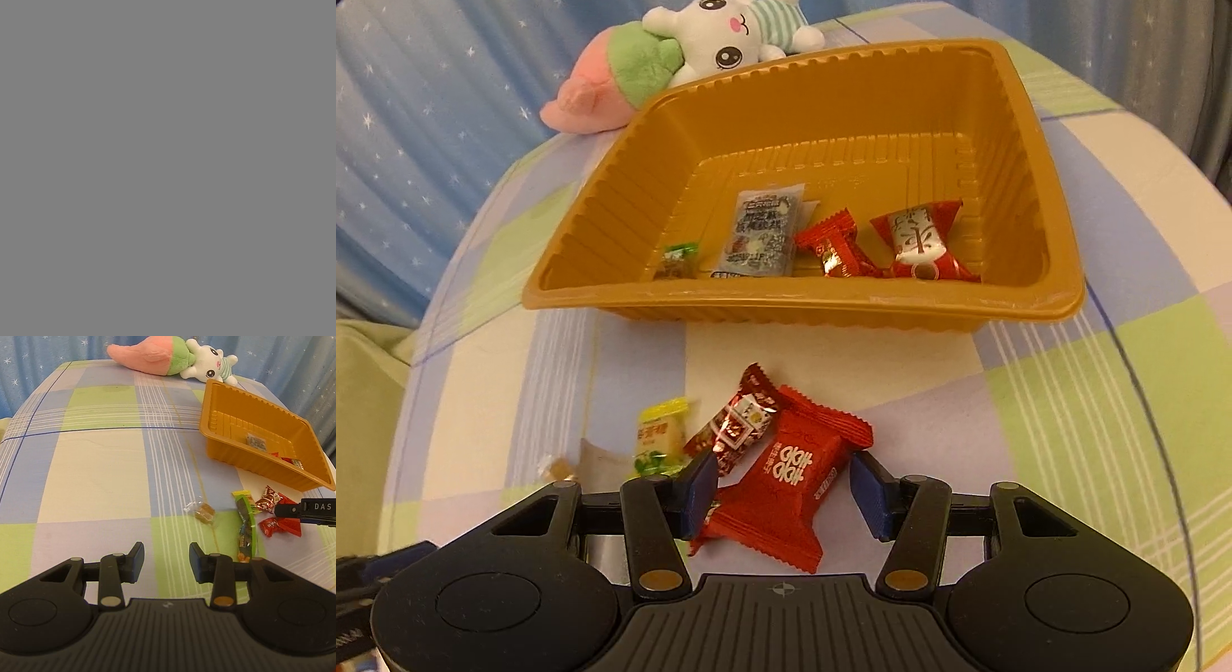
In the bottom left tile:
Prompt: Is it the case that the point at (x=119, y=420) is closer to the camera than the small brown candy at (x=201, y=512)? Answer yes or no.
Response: No

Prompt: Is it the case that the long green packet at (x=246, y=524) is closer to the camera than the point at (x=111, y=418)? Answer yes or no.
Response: Yes

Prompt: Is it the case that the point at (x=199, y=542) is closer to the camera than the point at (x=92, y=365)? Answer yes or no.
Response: Yes

